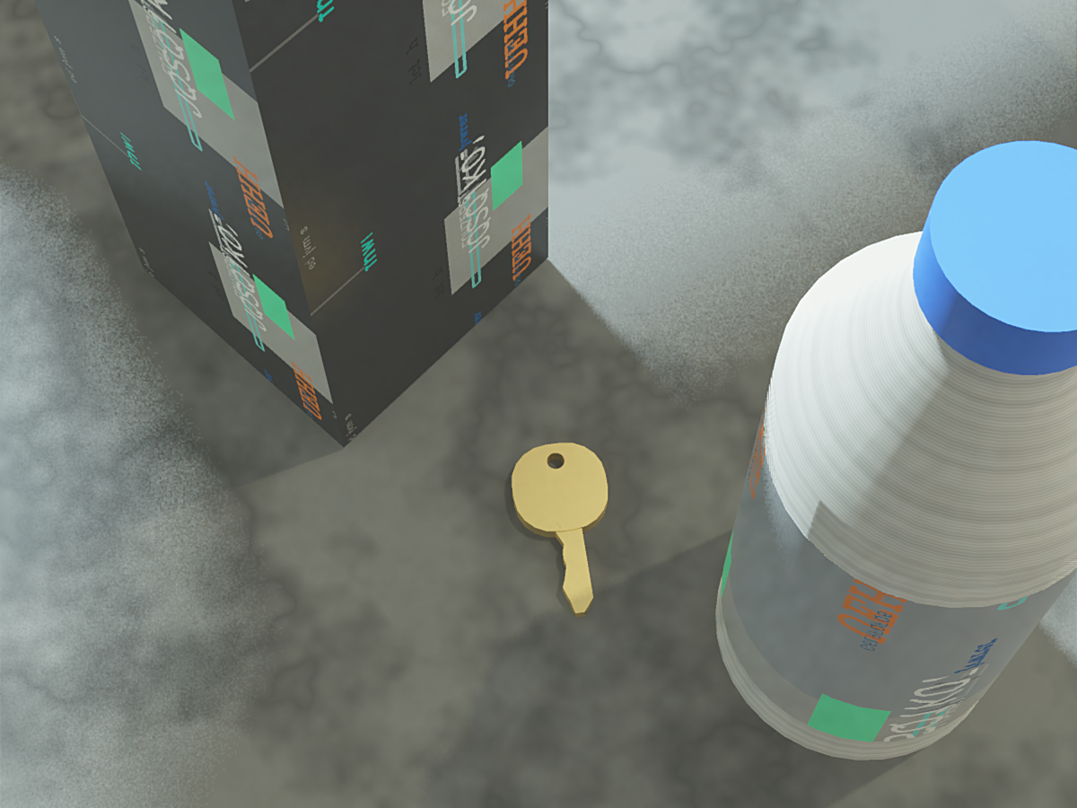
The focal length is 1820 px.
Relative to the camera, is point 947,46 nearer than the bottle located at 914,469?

nope

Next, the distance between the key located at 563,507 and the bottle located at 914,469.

5.6 inches

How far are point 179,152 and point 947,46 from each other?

8.4 inches

